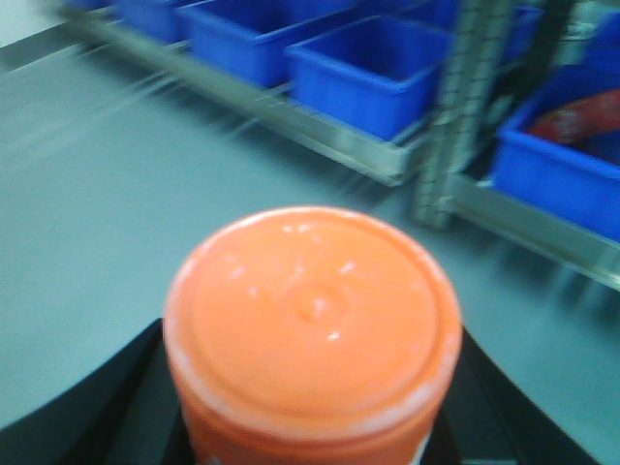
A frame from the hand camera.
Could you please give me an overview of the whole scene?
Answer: A shiny, rounded orange object is close to the camera, with dark shapes on either side of it. Behind it is a plain grey-green floor, and blue bins sit on metal shelving along the back.
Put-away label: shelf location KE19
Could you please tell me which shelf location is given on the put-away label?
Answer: KE19
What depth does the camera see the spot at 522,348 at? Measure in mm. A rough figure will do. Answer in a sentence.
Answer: The distance between the lens and the spot at 522,348 is 1214 mm.
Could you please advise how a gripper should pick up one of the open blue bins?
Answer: Grip the rim and keep it level.
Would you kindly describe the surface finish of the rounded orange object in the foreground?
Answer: It looks smooth and glossy, with small bright highlights.
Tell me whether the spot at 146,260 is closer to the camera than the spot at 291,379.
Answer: no
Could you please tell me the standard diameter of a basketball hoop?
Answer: 18 inches (about 46 cm)
